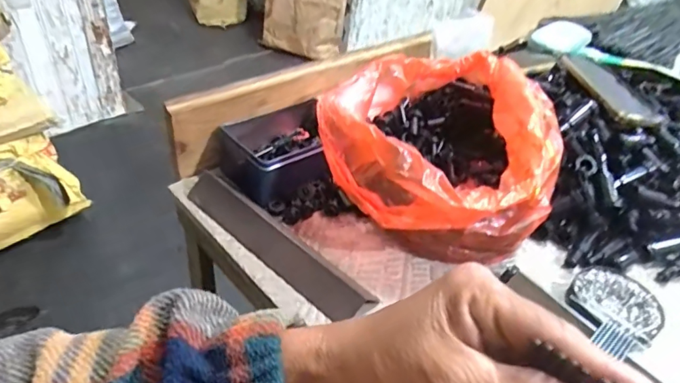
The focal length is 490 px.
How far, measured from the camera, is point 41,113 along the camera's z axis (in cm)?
154.9

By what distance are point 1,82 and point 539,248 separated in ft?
5.12

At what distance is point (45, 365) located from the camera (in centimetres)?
23.6

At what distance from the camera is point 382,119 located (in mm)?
613

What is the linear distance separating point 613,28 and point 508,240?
84.2 centimetres

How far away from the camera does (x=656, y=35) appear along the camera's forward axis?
115.2 centimetres

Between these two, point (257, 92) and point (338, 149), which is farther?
point (257, 92)

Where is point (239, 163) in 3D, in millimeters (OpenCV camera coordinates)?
(-125, -34, 615)

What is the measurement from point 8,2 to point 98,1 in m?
0.31

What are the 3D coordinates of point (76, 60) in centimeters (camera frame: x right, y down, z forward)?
(-110.1, -54.6, 205.3)

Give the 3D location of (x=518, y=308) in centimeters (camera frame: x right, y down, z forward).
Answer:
(7.0, 4.6, 19.2)

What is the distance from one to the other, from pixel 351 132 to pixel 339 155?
3.1cm

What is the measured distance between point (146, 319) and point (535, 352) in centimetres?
18.1

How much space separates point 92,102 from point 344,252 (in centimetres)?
213.8

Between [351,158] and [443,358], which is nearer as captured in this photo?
[443,358]

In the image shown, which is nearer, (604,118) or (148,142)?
(604,118)

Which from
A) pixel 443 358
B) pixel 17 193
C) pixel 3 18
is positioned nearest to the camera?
pixel 443 358

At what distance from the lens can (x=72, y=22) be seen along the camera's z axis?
6.346 ft

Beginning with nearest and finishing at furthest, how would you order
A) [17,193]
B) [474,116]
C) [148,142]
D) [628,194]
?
[628,194], [474,116], [17,193], [148,142]

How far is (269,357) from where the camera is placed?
219mm

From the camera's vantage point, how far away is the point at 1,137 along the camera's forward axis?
4.748 feet

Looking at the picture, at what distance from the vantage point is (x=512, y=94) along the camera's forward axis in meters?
0.55

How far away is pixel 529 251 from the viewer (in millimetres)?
553
